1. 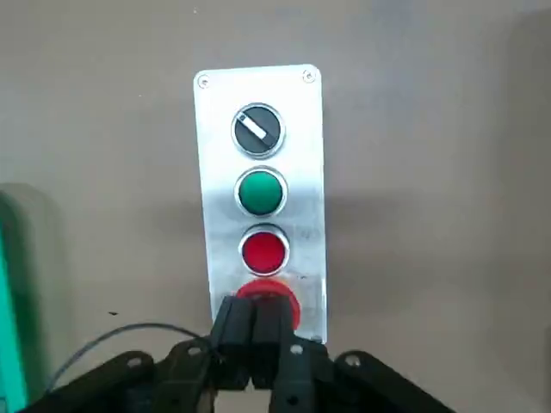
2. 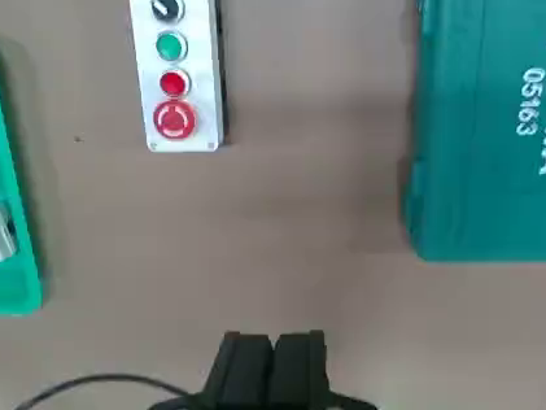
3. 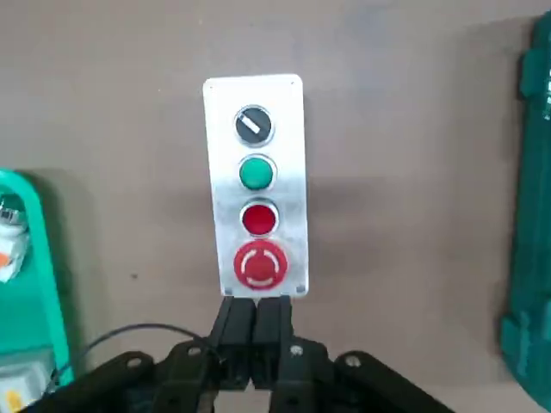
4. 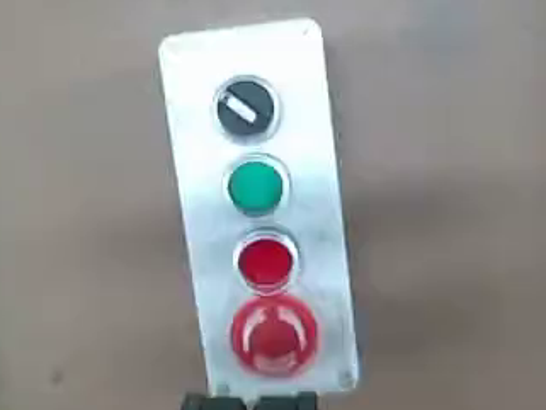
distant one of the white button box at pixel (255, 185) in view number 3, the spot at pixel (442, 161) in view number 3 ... spot at pixel (442, 161) in view number 3
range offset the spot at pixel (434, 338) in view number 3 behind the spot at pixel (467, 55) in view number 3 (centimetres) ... 5.9
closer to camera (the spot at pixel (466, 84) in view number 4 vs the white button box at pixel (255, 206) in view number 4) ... white button box at pixel (255, 206) in view number 4
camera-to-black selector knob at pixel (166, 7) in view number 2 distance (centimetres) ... 44.3
